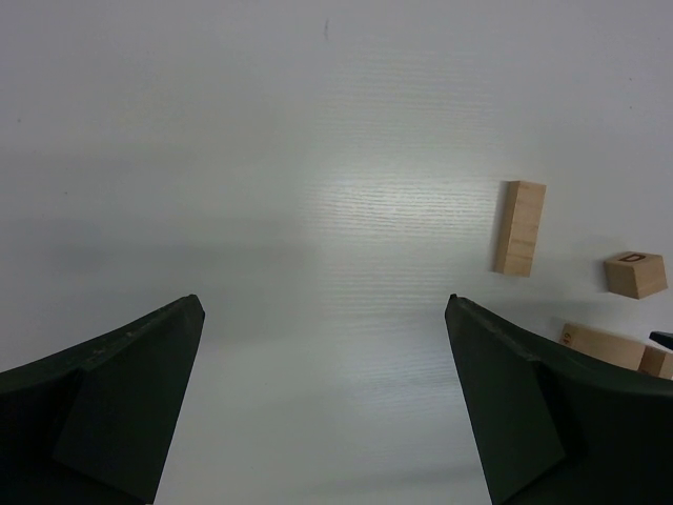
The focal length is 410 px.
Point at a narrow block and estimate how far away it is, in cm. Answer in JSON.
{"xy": [524, 202], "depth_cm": 32.5}
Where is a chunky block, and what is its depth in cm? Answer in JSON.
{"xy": [611, 347], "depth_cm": 35.5}
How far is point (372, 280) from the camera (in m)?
0.32
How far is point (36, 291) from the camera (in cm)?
28.0
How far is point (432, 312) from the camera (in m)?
0.34
